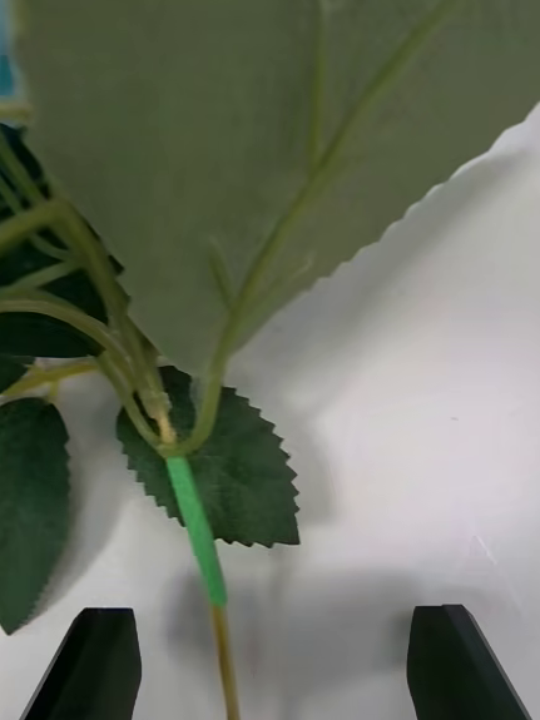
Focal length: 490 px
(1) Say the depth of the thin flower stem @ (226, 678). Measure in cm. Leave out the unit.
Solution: 9.8
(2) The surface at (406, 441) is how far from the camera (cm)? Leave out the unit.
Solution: 10.2
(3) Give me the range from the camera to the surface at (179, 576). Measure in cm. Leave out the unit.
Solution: 11.1
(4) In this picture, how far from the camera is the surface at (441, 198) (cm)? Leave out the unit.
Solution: 9.8
